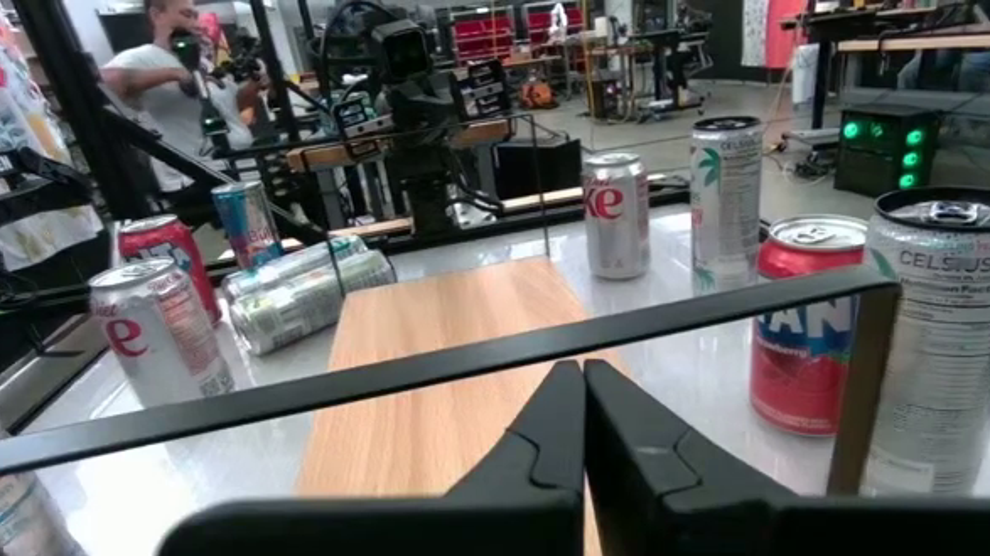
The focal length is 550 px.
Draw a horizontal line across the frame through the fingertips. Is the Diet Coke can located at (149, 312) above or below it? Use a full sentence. In the frame, the Diet Coke can located at (149, 312) is above the fingertips.
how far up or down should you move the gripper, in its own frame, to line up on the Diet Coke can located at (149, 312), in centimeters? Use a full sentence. In the gripper frame, the vertical correction needed to align with the Diet Coke can located at (149, 312) is 8.8 cm down.
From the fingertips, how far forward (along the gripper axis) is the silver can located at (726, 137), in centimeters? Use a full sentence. Depth-wise, along the approach, the silver can located at (726, 137) lies in front of the fingers by 35.9 cm.
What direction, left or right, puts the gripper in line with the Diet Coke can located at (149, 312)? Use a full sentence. The Diet Coke can located at (149, 312) is positioned to the gripper's left.
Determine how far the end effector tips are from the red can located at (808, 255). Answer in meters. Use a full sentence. From the end effector fingertips to the red can located at (808, 255) it is 0.282 m.
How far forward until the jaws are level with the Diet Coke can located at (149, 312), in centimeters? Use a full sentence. The forward offset of the Diet Coke can located at (149, 312) from the gripper's fingertips along the approach axis is 26.6 cm.
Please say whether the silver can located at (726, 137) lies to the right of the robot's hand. yes
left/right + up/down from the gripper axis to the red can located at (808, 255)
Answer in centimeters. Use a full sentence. To center the red can located at (808, 255) on the tool axis, the gripper moves 15.9 cm right and 3.5 cm down.
